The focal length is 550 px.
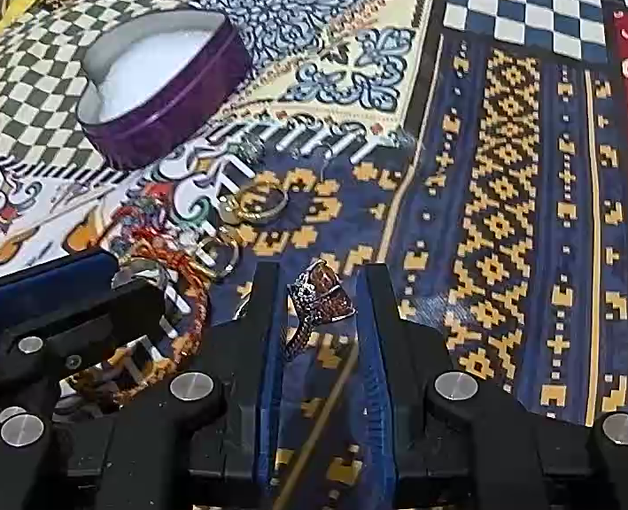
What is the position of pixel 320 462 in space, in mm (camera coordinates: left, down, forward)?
(-1, 51, 128)

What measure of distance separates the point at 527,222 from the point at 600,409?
7.0 centimetres

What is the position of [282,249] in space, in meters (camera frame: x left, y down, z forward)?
(0.010, -0.002, 0.185)

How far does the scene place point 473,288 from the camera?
0.16m

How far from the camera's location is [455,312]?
155mm

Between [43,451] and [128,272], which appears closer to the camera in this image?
[43,451]

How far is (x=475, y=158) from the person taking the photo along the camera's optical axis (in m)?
0.19

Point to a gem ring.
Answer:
(319, 293)

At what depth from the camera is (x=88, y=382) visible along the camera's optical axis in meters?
0.16

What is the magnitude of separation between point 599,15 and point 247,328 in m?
0.24

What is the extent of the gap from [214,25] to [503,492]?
27.9 cm

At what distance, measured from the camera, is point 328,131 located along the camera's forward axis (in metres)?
0.21

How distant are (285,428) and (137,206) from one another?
0.12 meters

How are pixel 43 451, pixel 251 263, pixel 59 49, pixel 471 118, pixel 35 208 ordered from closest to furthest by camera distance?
pixel 43 451 → pixel 251 263 → pixel 471 118 → pixel 35 208 → pixel 59 49

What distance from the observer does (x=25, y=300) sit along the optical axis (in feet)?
0.50

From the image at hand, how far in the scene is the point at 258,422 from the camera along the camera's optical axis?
0.08m

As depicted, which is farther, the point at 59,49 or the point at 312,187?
the point at 59,49

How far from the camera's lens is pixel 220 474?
0.236 ft
